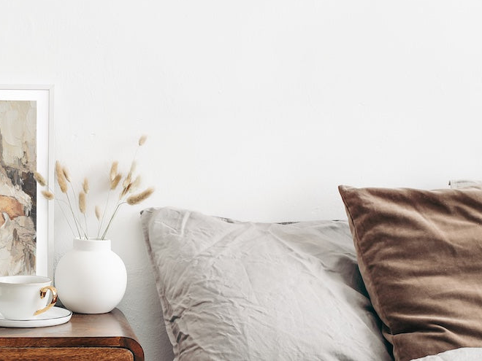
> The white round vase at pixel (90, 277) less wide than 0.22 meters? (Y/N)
Y
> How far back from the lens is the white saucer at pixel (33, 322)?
Approximately 1.31 meters.
